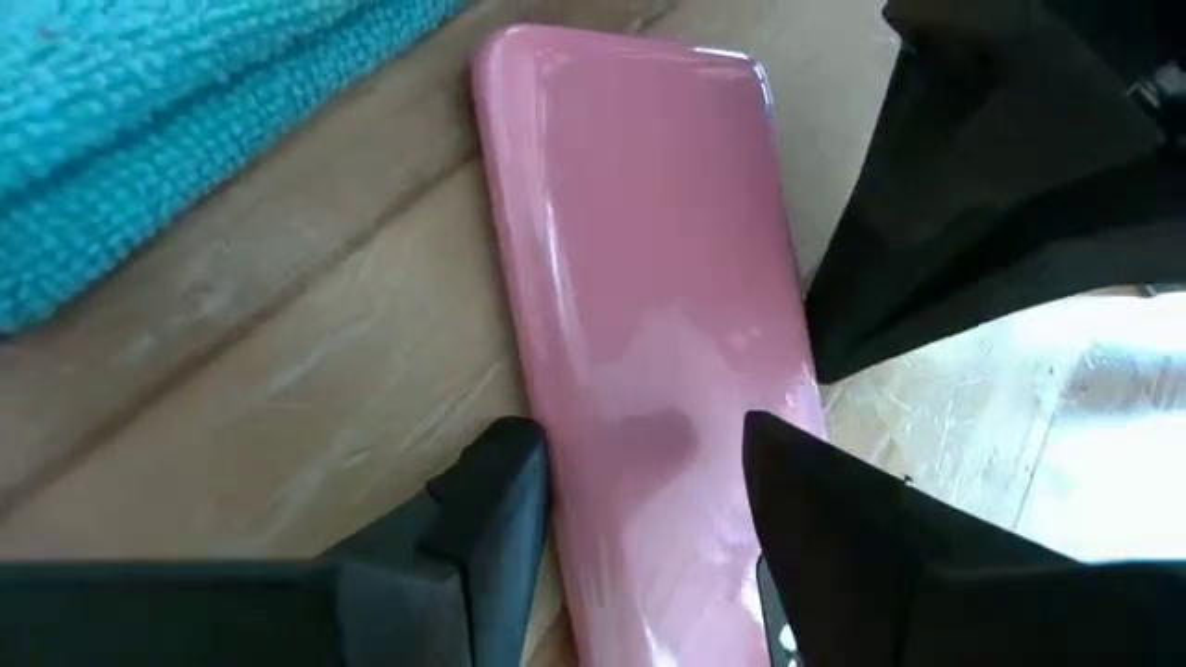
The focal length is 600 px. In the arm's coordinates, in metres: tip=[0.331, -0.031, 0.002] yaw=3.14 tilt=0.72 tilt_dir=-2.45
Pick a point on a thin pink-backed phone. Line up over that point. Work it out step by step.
Thin pink-backed phone: pixel (627, 130)
Spot straight below the gripper: (652, 443)
Error right in the image ~ -0.009 m
Error up in the image ~ 0.055 m
Image right, in the arm's axes = (cos(yaw), sin(yaw)) = (cos(3.14), sin(3.14)) = (-1.000, 0.002)
Image up, in the arm's axes = (-sin(yaw), cos(yaw)) = (-0.002, -1.000)
Move = error right * image right + error up * image up = -0.009 * (-1.000, 0.002) + 0.055 * (-0.002, -1.000) = (0.009, -0.055) m
New position = tip + move = (0.331, -0.031) + (0.009, -0.055) = (0.340, -0.086) m
Distance to move = sqrt(0.009**2 + (-0.055)**2) = 0.056 m
Lined up before the move (within 0.02 m)? 0.056 >= 0.02, so no
